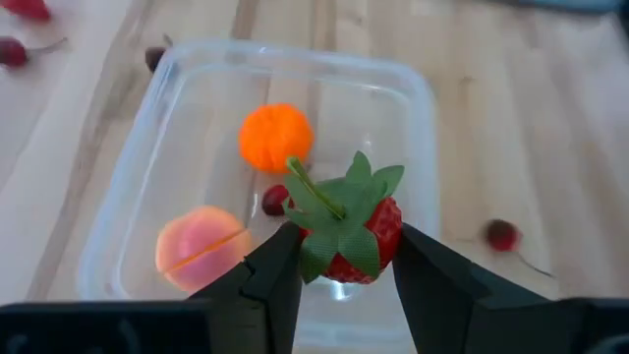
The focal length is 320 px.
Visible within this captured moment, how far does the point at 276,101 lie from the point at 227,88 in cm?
4.4

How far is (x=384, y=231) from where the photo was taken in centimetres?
8.8

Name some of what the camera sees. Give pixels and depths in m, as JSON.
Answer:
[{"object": "small red strawberry", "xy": [354, 228], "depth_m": 0.085}]

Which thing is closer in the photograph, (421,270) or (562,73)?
(421,270)

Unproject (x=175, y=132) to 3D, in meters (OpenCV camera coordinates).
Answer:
(-0.112, -0.038, 0.251)

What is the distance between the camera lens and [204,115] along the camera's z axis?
10.20 inches

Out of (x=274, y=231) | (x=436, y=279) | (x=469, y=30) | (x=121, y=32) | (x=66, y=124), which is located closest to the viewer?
(x=436, y=279)

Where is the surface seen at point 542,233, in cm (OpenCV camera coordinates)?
(17.0, 4.0, 23.8)

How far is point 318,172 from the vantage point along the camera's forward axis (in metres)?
0.245

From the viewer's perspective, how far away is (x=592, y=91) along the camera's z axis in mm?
299

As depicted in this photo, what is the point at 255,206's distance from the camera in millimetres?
230

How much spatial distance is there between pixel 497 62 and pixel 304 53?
213 mm

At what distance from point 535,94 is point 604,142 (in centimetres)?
7.0

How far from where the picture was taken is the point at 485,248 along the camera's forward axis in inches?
9.06

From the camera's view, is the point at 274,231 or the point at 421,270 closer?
the point at 421,270

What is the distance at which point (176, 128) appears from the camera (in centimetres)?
25.3

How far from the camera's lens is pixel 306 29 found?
1.005 feet

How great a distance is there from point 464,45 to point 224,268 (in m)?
0.301
